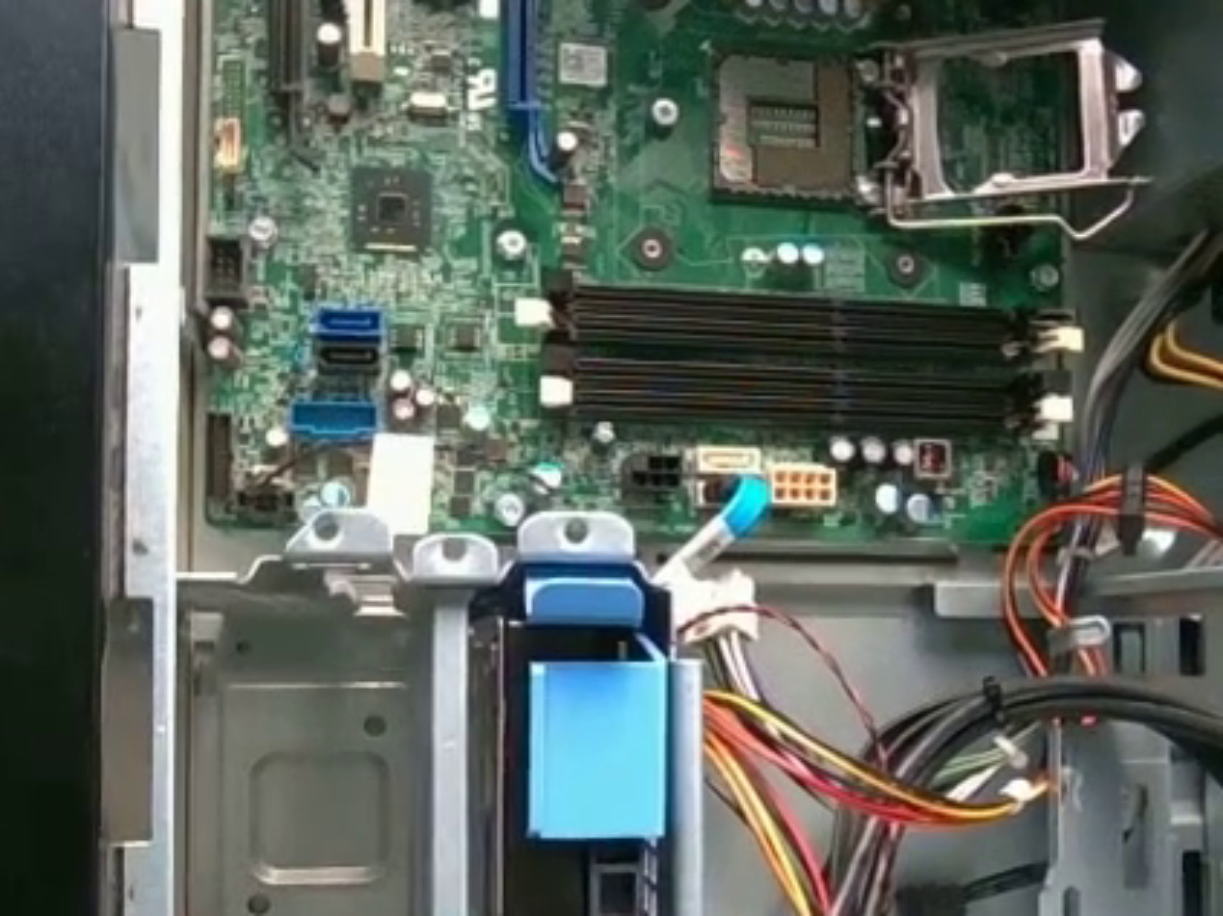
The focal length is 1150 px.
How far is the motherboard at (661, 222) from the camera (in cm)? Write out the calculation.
Physical span ~ 22.4 cm
Edge pixels: (209, 222), (1033, 222)
Apparent span = 1033 - 209 = 824 px
Distance = focal length * physical span / apparent span = 1150 * 22.4 / 824 = 31.3 cm
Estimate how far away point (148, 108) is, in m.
0.150
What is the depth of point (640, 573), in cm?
16.9
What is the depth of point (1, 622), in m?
0.140
